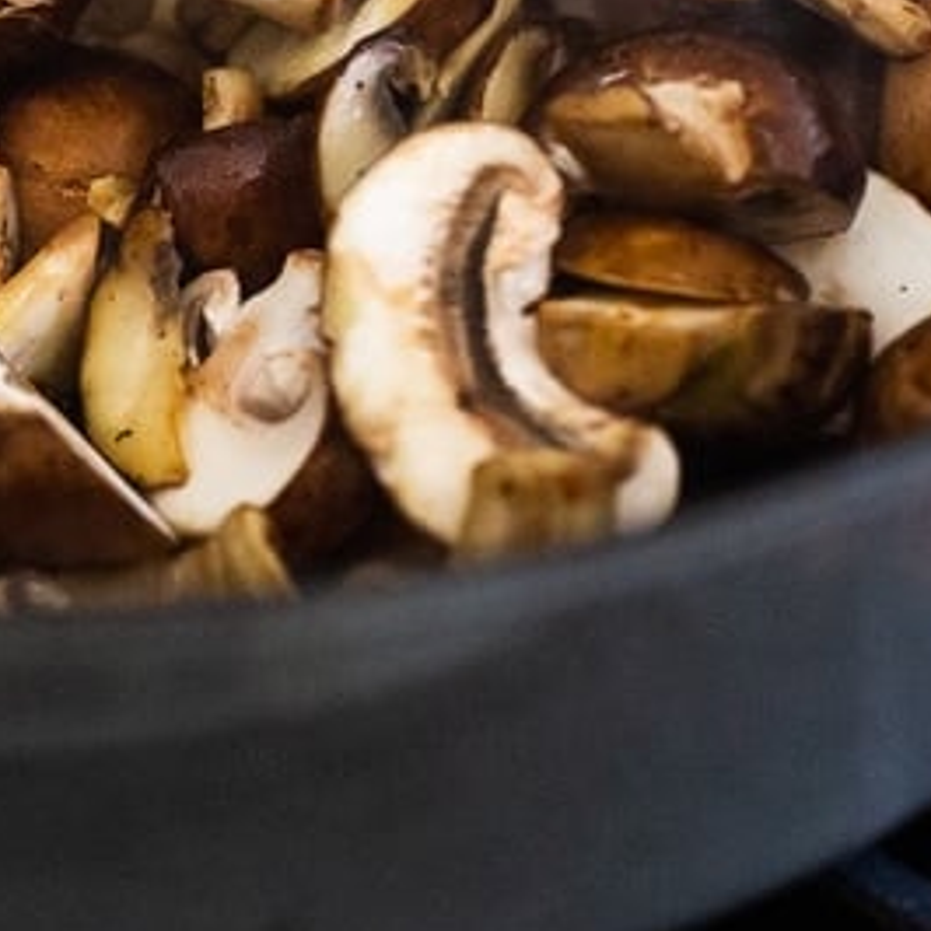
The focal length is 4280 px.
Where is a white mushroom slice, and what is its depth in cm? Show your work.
Location: (474, 351)
Opposite edges: (393, 148), (551, 544)
Apparent span = sqrt((551 - 393)**2 + (544 - 148)**2) = 426 px
True span ~ 4.2 cm
Depth = focal length * true span / apparent span = 4280 * 4.2 / 426 = 42.2 cm
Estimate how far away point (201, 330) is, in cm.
45.3
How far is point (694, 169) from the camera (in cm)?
43.4
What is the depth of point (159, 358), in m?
0.452
